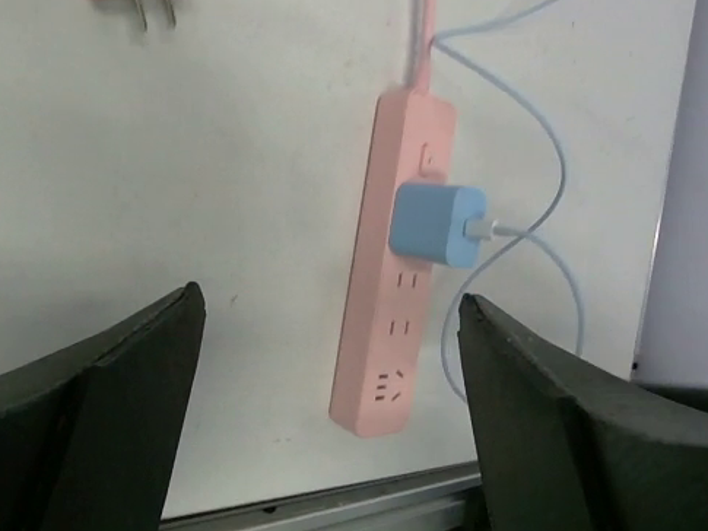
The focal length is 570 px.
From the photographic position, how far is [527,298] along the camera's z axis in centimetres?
48.3

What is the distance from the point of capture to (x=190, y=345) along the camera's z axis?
14.0 centimetres

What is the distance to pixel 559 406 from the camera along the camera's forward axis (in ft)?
0.263

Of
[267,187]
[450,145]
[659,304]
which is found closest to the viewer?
[267,187]

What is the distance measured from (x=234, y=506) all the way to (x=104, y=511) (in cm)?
23.6

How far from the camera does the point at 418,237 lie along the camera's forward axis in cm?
30.3

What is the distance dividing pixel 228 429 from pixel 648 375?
2.050ft

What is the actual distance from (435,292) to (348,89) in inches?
6.08

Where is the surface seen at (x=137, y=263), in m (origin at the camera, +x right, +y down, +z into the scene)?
(-0.096, -0.001, 0.252)

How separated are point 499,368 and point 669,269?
0.724 m

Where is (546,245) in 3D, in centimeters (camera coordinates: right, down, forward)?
(16.6, -1.7, 49.1)

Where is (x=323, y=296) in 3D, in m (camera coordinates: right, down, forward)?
(-0.017, 0.018, 0.329)

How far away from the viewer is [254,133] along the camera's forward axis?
0.282 m

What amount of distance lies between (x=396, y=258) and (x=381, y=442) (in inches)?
5.30

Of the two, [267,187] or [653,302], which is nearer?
[267,187]

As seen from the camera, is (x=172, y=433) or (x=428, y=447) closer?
(x=172, y=433)

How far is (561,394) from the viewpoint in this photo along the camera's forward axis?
0.084 metres

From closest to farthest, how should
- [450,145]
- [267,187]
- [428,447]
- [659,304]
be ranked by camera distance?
[267,187] < [450,145] < [428,447] < [659,304]

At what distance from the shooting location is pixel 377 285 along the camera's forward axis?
32.1 cm

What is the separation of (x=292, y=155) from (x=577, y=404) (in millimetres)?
241

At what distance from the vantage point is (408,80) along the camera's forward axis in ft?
1.142

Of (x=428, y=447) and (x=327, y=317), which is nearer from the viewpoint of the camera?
(x=327, y=317)

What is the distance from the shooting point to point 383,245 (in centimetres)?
31.9
